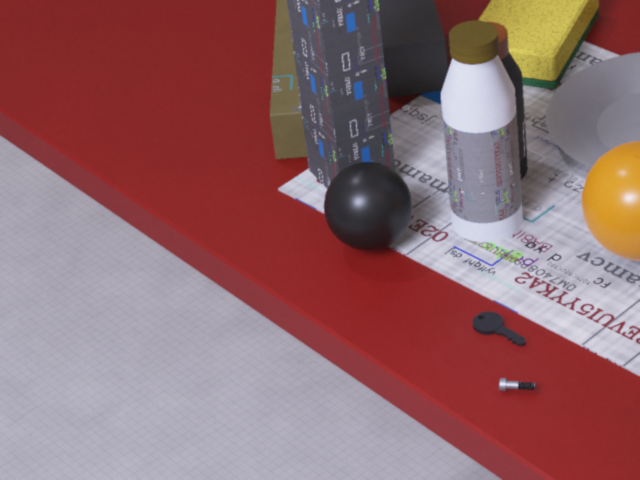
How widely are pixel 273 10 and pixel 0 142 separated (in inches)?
50.43

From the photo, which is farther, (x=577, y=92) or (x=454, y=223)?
(x=577, y=92)

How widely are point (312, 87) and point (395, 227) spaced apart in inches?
4.43

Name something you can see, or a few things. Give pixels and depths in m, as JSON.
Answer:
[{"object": "box", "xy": [412, 47], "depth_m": 1.555}, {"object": "sponge", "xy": [543, 34], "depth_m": 1.570}]

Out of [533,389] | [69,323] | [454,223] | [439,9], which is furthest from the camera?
[69,323]

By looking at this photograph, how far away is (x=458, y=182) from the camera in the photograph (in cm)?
141.4

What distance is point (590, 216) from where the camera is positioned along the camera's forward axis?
4.526 feet

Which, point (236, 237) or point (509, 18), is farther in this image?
point (509, 18)

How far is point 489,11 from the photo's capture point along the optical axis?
1.602 m

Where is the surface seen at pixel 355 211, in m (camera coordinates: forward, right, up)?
(1.403, 0.022, 0.018)

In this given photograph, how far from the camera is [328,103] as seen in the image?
1.437 m

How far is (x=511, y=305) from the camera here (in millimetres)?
1380

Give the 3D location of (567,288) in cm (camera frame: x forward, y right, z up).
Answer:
(138.8, 15.3, -3.0)

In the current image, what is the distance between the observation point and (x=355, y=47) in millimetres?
1418

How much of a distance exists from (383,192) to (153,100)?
0.270m

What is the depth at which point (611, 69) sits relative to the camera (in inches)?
61.22

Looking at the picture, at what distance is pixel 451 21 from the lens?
1654 millimetres

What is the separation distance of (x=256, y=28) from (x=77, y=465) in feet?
2.797
